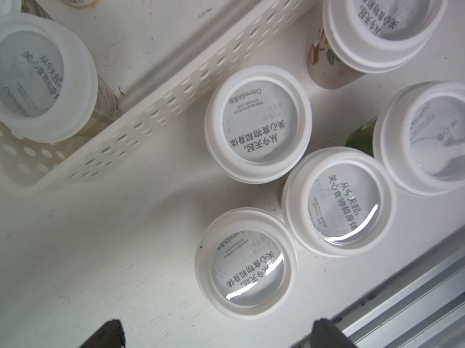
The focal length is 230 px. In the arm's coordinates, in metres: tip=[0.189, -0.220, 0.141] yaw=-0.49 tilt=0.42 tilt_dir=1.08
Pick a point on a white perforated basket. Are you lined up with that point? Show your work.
White perforated basket: pixel (29, 166)
Where the gripper would land: (219, 275)
Error right in the picture ≈ -0.129 m
Error up in the picture ≈ 0.070 m
Picture right, in the arm's axes = (cos(yaw), sin(yaw)) = (cos(-0.49), sin(-0.49)) = (0.882, -0.471)
Picture up, in the arm's axes = (-sin(yaw), cos(yaw)) = (0.471, 0.882)
Move = error right × picture right + error up × picture up = -0.129 × (0.882, -0.471) + 0.070 × (0.471, 0.882) = (-0.081, 0.122) m
Target = tip + move = (0.189, -0.220) + (-0.081, 0.122) = (0.108, -0.098) m
Distance to move = √((-0.081)² + 0.122²) = 0.146 m
Lined up (within 0.02 m)? 0.146 ≥ 0.02, so no
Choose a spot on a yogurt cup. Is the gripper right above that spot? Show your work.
Yogurt cup: pixel (258, 115)
Where the gripper would land: (219, 275)
Error right in the picture ≈ 0.026 m
Error up in the picture ≈ 0.101 m
Picture right, in the arm's axes = (cos(yaw), sin(yaw)) = (cos(-0.49), sin(-0.49)) = (0.882, -0.471)
Picture up, in the arm's axes = (-sin(yaw), cos(yaw)) = (0.471, 0.882)
Move = error right × picture right + error up × picture up = 0.026 × (0.882, -0.471) + 0.101 × (0.471, 0.882) = (0.071, 0.077) m
Target = tip + move = (0.189, -0.220) + (0.071, 0.077) = (0.260, -0.143) m
Distance to move = √(0.071² + 0.077²) = 0.105 m
Lined up (within 0.02 m)? 0.105 ≥ 0.02, so no
